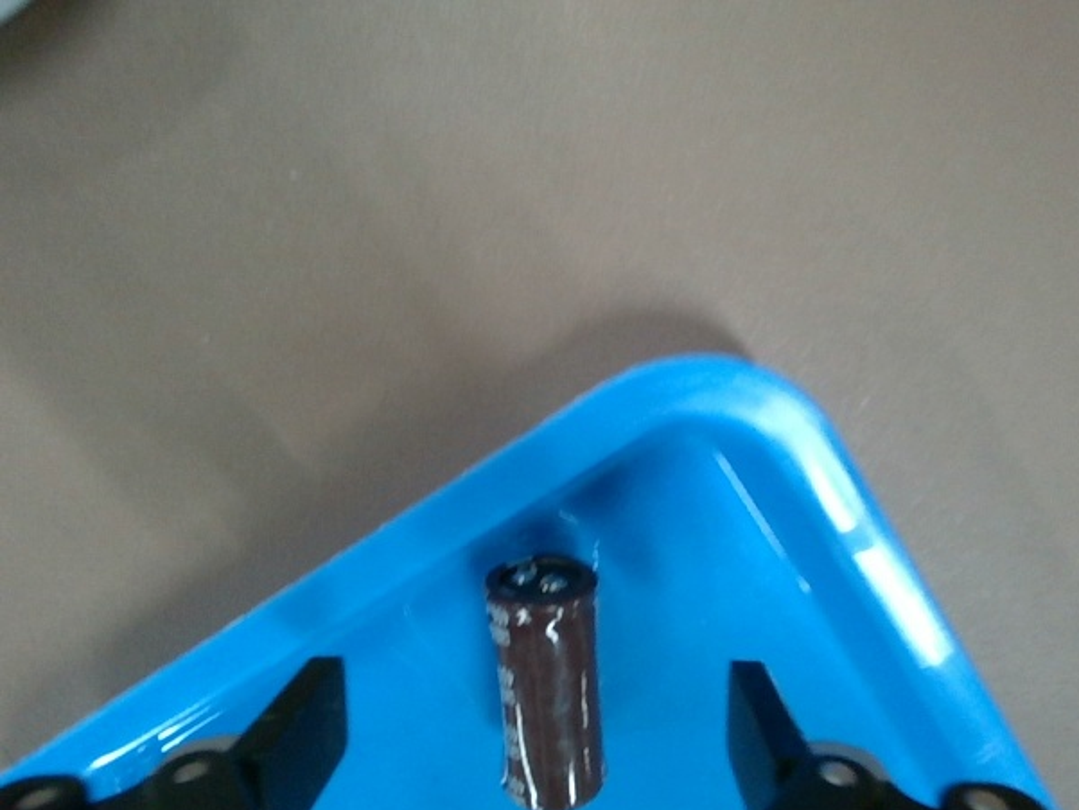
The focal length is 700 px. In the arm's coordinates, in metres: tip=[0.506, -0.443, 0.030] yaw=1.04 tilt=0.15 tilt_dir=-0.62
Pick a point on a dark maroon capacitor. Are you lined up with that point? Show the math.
Dark maroon capacitor: pixel (541, 597)
Where the gripper would land: (537, 692)
Offset right in the picture: about 0.001 m
Offset up in the picture: about 0.022 m
Picture right, in the arm's axes = (cos(yaw), sin(yaw)) = (cos(1.04), sin(1.04)) = (0.506, 0.862)
Picture up, in the arm's axes = (-sin(yaw), cos(yaw)) = (-0.862, 0.506)
Move = offset right * picture right + offset up * picture up = 0.001 * (0.506, 0.862) + 0.022 * (-0.862, 0.506) = (-0.018, 0.012) m
Target = tip + move = (0.506, -0.443) + (-0.018, 0.012) = (0.488, -0.431) m
Length of the move = sqrt((-0.018)^2 + 0.012^2) = 0.022 m
Lined up (within 0.02 m)? 0.022 >= 0.02, so no
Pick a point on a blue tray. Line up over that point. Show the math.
Blue tray: pixel (695, 480)
Where the gripper would land: (537, 692)
Offset right in the picture: about 0.041 m
Offset up in the picture: about 0.044 m
Picture right, in the arm's axes = (cos(yaw), sin(yaw)) = (cos(1.04), sin(1.04)) = (0.506, 0.862)
Picture up, in the arm's axes = (-sin(yaw), cos(yaw)) = (-0.862, 0.506)
Move = offset right * picture right + offset up * picture up = 0.041 * (0.506, 0.862) + 0.044 * (-0.862, 0.506) = (-0.017, 0.058) m
Target = tip + move = (0.506, -0.443) + (-0.017, 0.058) = (0.489, -0.385) m
Length of the move = sqrt((-0.017)^2 + 0.058^2) = 0.060 m
Lined up before moving (within 0.02 m)? 0.060 >= 0.02, so no
